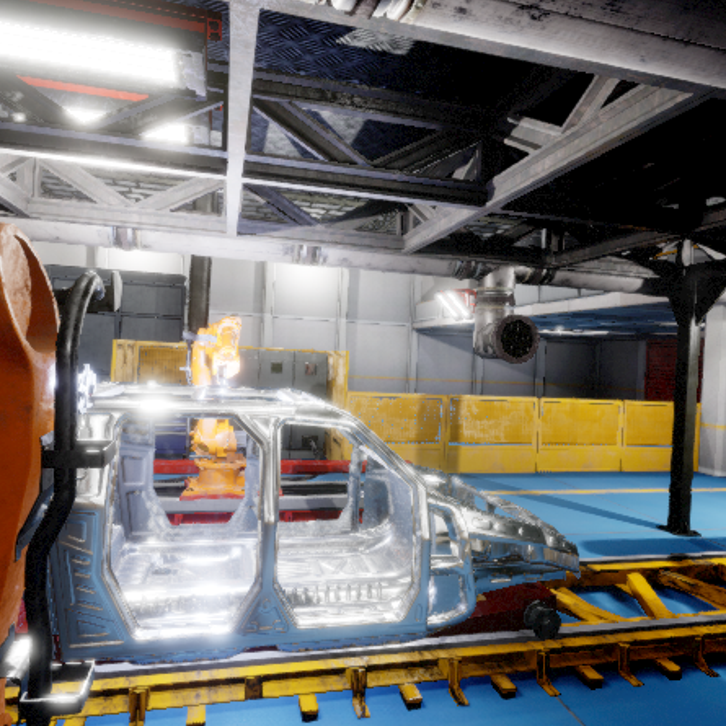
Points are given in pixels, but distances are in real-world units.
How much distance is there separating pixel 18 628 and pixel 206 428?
9.89 ft

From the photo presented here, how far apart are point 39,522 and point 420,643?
2.98m

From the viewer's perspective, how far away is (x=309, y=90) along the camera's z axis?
384 cm

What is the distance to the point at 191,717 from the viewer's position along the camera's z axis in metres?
2.95

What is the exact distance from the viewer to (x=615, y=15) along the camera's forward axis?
1.63 meters

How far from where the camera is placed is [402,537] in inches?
186

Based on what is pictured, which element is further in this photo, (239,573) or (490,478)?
(490,478)

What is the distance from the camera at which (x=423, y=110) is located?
4.07m

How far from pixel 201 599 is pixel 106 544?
1104 mm

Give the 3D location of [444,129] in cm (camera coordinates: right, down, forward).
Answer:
(63, -183, 410)

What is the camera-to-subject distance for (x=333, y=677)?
3.38 meters

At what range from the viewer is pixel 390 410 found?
986cm

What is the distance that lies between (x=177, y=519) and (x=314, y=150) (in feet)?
14.6

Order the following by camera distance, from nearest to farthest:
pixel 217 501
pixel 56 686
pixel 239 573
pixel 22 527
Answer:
pixel 22 527
pixel 56 686
pixel 239 573
pixel 217 501

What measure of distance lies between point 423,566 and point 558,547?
973 millimetres

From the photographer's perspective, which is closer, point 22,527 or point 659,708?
point 22,527

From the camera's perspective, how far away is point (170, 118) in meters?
3.57

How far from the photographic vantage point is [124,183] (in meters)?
22.4

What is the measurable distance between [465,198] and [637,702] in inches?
147

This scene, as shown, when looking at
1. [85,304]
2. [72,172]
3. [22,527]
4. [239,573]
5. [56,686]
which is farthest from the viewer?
[72,172]

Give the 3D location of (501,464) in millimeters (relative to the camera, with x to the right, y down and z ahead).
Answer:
(2742, 2011, 10480)

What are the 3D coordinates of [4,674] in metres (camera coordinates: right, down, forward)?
(-0.77, 0.66, 1.09)

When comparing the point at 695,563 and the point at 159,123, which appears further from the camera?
the point at 695,563
